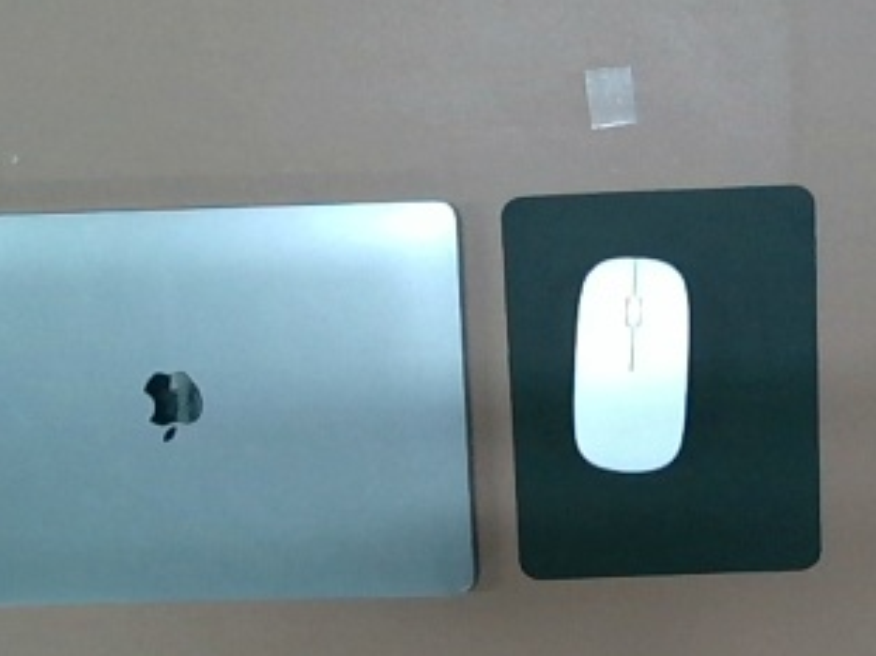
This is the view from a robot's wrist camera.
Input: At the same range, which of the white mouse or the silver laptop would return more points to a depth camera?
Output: The silver laptop.
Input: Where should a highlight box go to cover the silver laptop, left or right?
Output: Left.
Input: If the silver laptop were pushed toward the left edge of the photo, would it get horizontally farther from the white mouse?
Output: Yes.
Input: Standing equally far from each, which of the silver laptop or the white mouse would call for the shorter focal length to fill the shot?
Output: The silver laptop.
